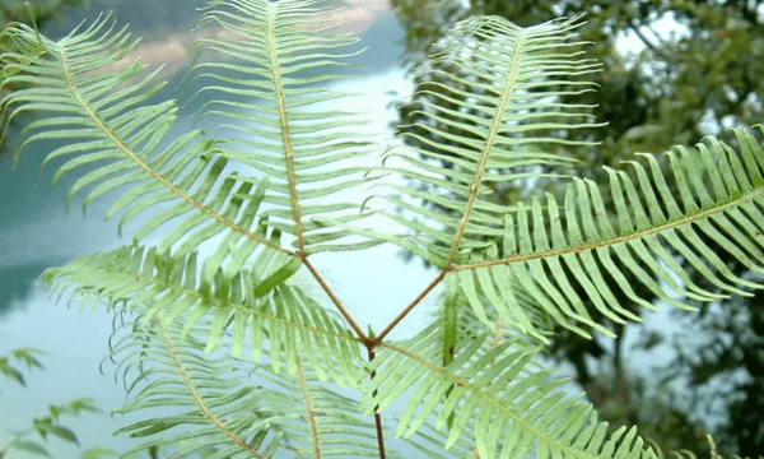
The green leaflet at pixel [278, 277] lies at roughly 55.8 cm from the camera.
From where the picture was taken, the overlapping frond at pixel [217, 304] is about 54.9 cm away.
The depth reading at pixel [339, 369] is 57.3 cm.
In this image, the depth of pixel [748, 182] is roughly 55.0 cm.
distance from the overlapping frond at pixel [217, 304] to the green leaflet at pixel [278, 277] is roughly 3.0 cm
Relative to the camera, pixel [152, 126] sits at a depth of 58.0 cm.
